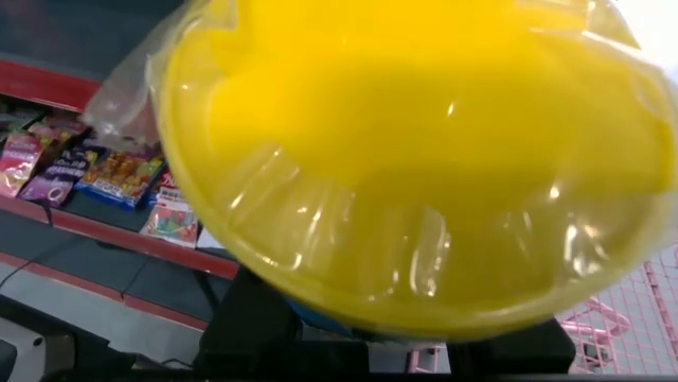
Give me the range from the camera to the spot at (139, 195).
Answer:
approx. 77.1 cm
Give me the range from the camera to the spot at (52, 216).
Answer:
approx. 78.9 cm
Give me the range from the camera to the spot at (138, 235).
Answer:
approx. 74.5 cm
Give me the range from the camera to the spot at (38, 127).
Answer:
approx. 89.4 cm
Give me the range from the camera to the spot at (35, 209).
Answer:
approx. 79.3 cm
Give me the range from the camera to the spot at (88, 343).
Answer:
approx. 34.6 cm
